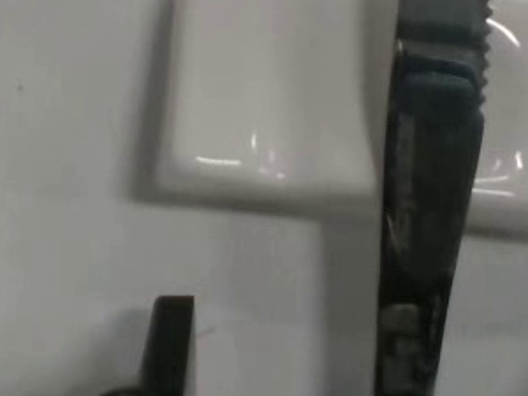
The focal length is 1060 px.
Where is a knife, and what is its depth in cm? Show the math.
Pixel: (433, 118)
Edge pixels: (388, 116), (483, 123)
Size in pixels = sqrt((483 - 388)^2 + (123 - 116)^2) = 95 px
Physical size ≈ 1.6 cm
Depth = focal length * physical size / size in pixels = 1060 * 1.6 / 95 = 17.9 cm
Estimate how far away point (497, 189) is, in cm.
18.7
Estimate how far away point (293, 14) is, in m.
0.190
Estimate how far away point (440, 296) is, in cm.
18.7
